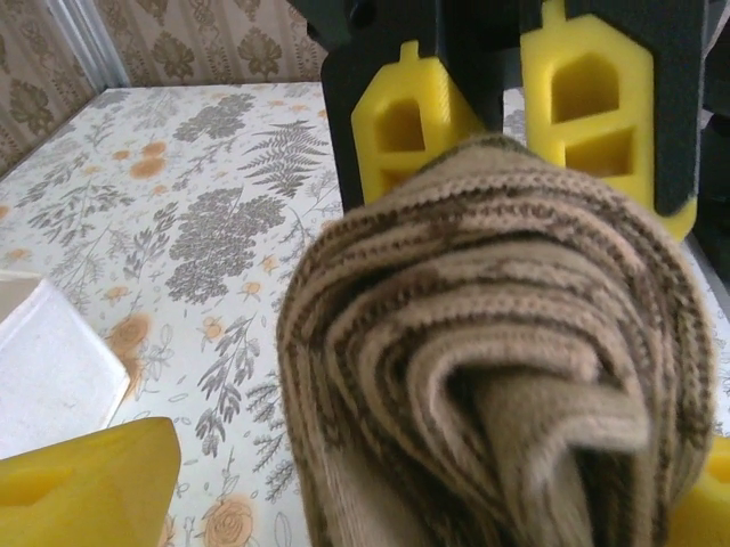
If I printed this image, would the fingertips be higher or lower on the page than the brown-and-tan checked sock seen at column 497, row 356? Lower
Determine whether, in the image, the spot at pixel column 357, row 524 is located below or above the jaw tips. Below
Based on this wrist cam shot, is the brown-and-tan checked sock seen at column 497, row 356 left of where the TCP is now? No
